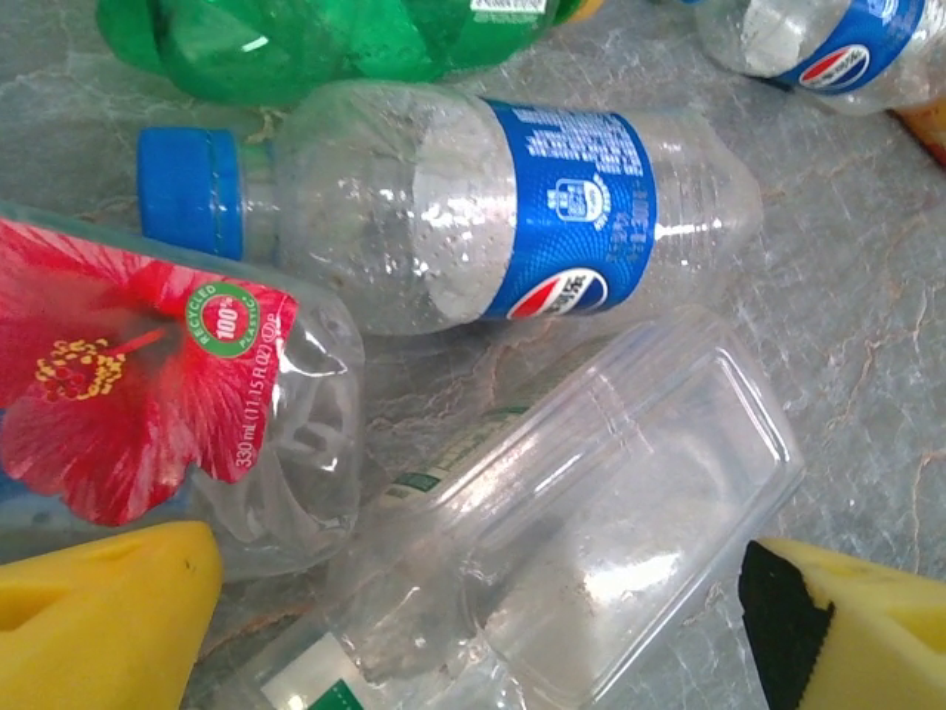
(1) If the red-flower bottle at column 163, row 385 tows the blue-label bottle at column 518, row 222 behind it, which way is the pair heading in the image, left or right?
Solution: left
(2) Sweeping a ruler's edge bottom-to-top across the picture, which object does it meet first, the red-flower bottle at column 163, row 385 or the blue-label bottle at column 518, row 222?
Solution: the red-flower bottle
(3) Sweeping the gripper from the image's right edge toward its left edge, which object does it meet first, the blue-label bottle at column 518, row 222 or the red-flower bottle at column 163, row 385?
Solution: the blue-label bottle
